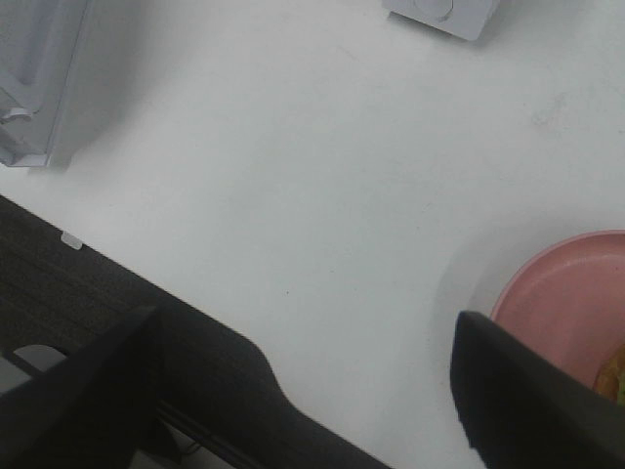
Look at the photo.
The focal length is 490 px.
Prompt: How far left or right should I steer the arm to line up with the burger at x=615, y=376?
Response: Close to 19.6 cm right.

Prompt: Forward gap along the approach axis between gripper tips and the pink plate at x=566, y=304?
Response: The pink plate at x=566, y=304 is 20.6 cm ahead.

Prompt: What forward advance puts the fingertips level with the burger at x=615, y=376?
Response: Still 15.2 cm.

